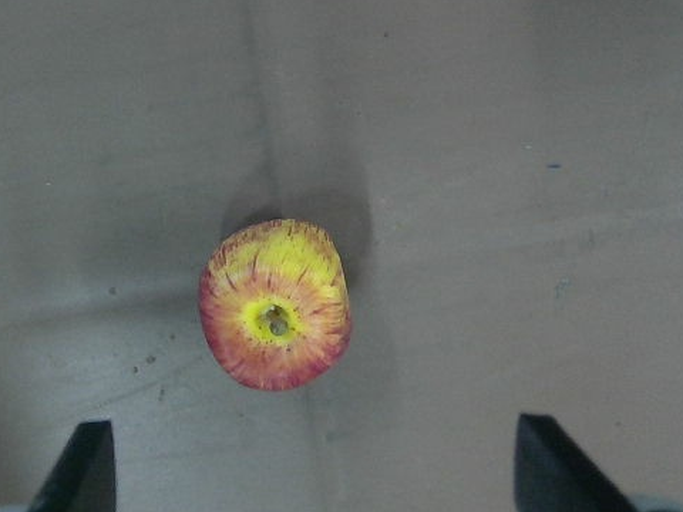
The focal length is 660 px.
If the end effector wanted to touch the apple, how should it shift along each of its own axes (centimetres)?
1 cm to the left, 1 cm up and 10 cm forward

